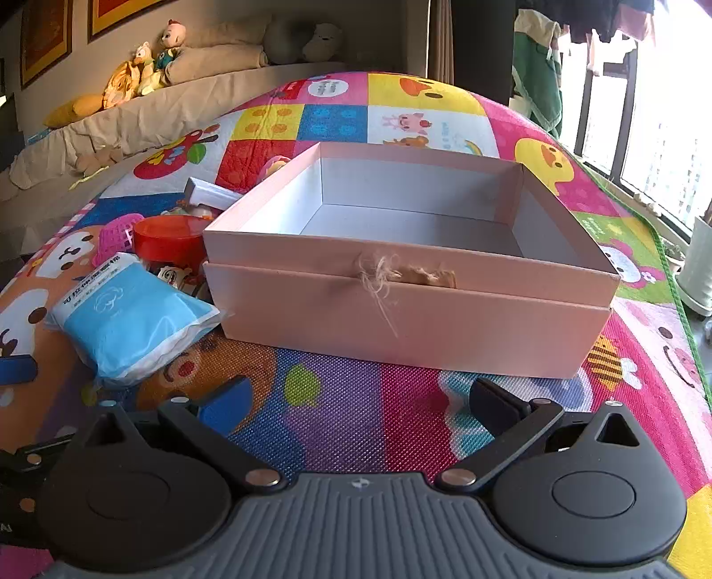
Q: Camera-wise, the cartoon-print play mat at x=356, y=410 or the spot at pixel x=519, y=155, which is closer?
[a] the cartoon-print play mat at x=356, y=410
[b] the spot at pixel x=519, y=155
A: [a] the cartoon-print play mat at x=356, y=410
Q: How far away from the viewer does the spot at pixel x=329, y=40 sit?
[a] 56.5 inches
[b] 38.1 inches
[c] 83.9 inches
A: [b] 38.1 inches
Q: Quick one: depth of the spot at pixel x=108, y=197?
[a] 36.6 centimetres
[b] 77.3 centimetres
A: [a] 36.6 centimetres
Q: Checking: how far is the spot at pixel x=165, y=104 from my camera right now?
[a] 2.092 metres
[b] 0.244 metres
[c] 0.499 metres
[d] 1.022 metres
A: [d] 1.022 metres
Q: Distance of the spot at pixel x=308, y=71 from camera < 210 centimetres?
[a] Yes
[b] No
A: [a] Yes
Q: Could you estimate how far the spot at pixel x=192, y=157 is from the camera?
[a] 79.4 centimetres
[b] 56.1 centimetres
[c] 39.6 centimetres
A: [c] 39.6 centimetres
